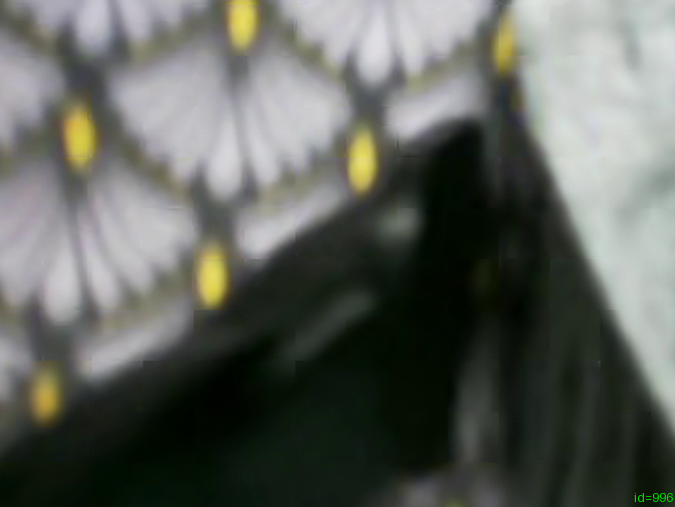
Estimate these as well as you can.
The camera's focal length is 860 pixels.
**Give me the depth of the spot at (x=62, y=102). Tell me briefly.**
It's 135 mm away.

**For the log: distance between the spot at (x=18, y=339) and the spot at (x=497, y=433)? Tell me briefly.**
The distance is about 67 mm.

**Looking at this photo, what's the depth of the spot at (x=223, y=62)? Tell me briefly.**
Looks like 133 mm.

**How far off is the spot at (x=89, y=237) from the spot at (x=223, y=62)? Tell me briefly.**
Around 30 mm.

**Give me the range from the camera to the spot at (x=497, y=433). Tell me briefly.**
Its depth is about 130 mm.

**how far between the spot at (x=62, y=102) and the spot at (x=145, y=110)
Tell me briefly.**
Approximately 10 mm.

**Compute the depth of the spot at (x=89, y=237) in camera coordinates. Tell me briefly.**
The camera is 135 mm from the spot at (x=89, y=237).

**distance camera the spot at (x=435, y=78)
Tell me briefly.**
I'd estimate 130 mm.

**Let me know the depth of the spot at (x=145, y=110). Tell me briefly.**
It's about 134 mm away.

